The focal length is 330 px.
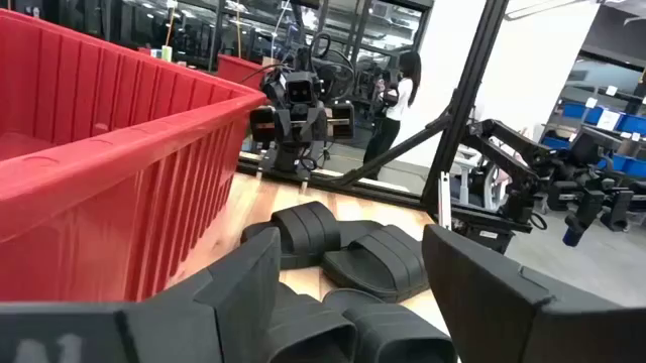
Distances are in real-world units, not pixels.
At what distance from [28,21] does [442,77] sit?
4261mm

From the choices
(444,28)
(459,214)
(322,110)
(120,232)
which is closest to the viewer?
(120,232)

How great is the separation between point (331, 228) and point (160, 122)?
0.301 metres

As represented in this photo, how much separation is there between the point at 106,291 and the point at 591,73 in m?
6.189

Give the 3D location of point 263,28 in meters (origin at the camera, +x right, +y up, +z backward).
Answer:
(-0.811, 2.065, -4.306)

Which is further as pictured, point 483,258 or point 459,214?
point 459,214

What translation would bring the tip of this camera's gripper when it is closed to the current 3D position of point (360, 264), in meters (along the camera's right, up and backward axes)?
(0.038, -0.089, -0.329)

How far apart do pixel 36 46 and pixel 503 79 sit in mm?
4676

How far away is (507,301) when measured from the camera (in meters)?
0.065

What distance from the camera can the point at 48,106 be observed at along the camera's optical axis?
0.566 m

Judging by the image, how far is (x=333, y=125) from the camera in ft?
1.959

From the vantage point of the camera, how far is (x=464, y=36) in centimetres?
401.7

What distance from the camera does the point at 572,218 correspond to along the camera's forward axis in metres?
0.665

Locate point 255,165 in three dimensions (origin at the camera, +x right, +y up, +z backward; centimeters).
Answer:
(-16.7, 4.5, -78.7)

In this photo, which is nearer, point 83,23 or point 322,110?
point 322,110

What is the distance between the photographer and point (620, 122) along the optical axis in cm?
454.7

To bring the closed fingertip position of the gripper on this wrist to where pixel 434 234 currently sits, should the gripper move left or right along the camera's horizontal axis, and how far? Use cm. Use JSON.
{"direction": "right", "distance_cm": 2.2}

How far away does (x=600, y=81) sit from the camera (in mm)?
4656

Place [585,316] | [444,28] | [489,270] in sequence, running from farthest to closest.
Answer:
[444,28]
[489,270]
[585,316]

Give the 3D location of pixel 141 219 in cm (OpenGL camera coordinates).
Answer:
(-12.2, -2.3, -21.5)

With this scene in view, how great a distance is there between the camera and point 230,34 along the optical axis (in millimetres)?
4317

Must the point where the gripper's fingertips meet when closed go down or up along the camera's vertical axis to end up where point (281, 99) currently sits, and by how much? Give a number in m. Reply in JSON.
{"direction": "up", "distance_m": 0.168}

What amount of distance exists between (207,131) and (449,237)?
231 mm

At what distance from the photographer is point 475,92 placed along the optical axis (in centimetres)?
73.0

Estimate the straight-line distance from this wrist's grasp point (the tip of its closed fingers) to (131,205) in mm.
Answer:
151

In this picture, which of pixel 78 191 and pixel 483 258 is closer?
pixel 483 258

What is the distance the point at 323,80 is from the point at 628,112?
19.715 ft
